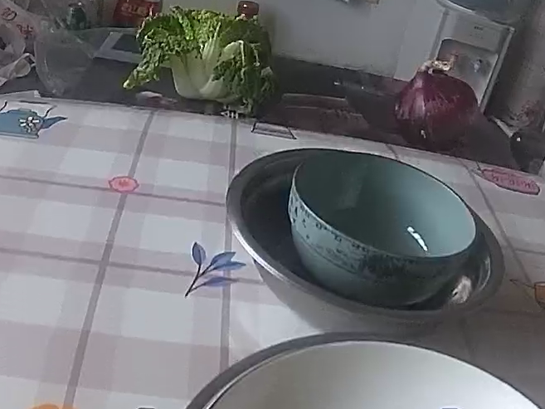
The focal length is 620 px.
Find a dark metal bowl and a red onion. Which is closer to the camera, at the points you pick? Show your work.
Dark metal bowl: pixel (256, 195), depth ≈ 36.7 cm
Red onion: pixel (436, 105), depth ≈ 66.4 cm
Compare the depths: 36.7 < 66.4
Answer: dark metal bowl
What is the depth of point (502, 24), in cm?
180.0
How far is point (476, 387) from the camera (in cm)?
29.1
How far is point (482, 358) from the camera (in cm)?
36.0
